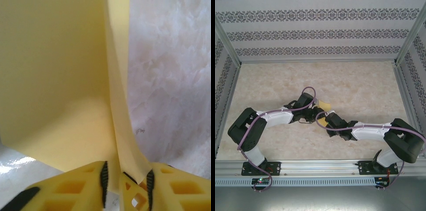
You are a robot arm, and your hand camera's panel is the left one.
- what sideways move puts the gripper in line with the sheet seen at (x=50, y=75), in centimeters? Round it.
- Left 5 centimeters.
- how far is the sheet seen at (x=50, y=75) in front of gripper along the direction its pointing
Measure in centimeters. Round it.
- ~4 centimeters.
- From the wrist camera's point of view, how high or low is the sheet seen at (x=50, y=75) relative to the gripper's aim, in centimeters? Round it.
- Up 4 centimeters.
